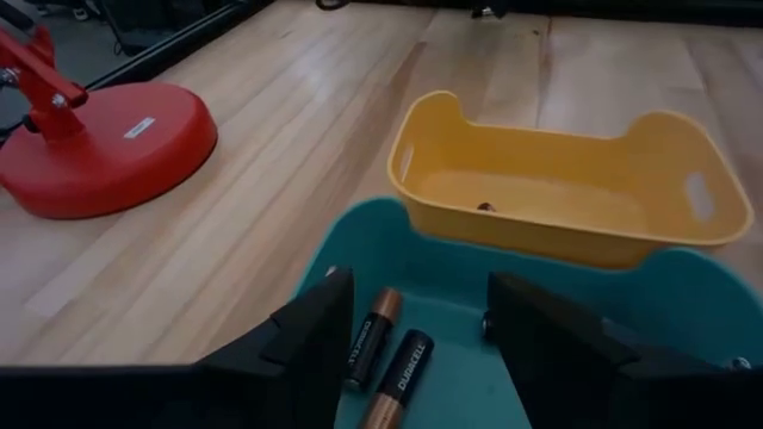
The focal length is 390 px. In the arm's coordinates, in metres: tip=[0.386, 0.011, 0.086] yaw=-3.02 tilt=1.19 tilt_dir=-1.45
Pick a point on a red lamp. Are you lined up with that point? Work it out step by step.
Red lamp: pixel (107, 150)
Going straight down, the gripper lands at: (410, 394)
Error right in the picture ~ -0.203 m
Error up in the picture ~ 0.162 m
Picture right, in the arm's axes = (cos(yaw), sin(yaw)) = (cos(-3.02), sin(-3.02)) = (-0.993, -0.121)
Picture up, in the arm's axes = (-sin(yaw), cos(yaw)) = (0.121, -0.993)
Move = error right * picture right + error up * picture up = -0.203 * (-0.993, -0.121) + 0.162 * (0.121, -0.993) = (0.221, -0.136) m
Target = tip + move = (0.386, 0.011) + (0.221, -0.136) = (0.607, -0.125) m
Length of the move = sqrt(0.221**2 + (-0.136)**2) = 0.259 m
Lined up (within 0.02 m)? 0.259 >= 0.02, so no
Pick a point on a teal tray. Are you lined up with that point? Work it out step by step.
Teal tray: pixel (357, 238)
Going straight down, the gripper lands at: (410, 394)
Error right in the picture ~ -0.022 m
Error up in the picture ~ 0.053 m
Picture right, in the arm's axes = (cos(yaw), sin(yaw)) = (cos(-3.02), sin(-3.02)) = (-0.993, -0.121)
Picture up, in the arm's axes = (-sin(yaw), cos(yaw)) = (0.121, -0.993)
Move = error right * picture right + error up * picture up = -0.022 * (-0.993, -0.121) + 0.053 * (0.121, -0.993) = (0.028, -0.050) m
Target = tip + move = (0.386, 0.011) + (0.028, -0.050) = (0.414, -0.039) m
Length of the move = sqrt(0.028**2 + (-0.050)**2) = 0.057 m
Lined up (within 0.02 m)? 0.057 >= 0.02, so no
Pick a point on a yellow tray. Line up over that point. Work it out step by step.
Yellow tray: pixel (560, 179)
Going straight down, the gripper lands at: (410, 394)
Error right in the picture ~ 0.105 m
Error up in the picture ~ 0.135 m
Picture right, in the arm's axes = (cos(yaw), sin(yaw)) = (cos(-3.02), sin(-3.02)) = (-0.993, -0.121)
Picture up, in the arm's axes = (-sin(yaw), cos(yaw)) = (0.121, -0.993)
Move = error right * picture right + error up * picture up = 0.105 * (-0.993, -0.121) + 0.135 * (0.121, -0.993) = (-0.088, -0.147) m
Target = tip + move = (0.386, 0.011) + (-0.088, -0.147) = (0.298, -0.136) m
Length of the move = sqrt((-0.088)**2 + (-0.147)**2) = 0.171 m
Lined up before moving (within 0.02 m)? 0.171 >= 0.02, so no
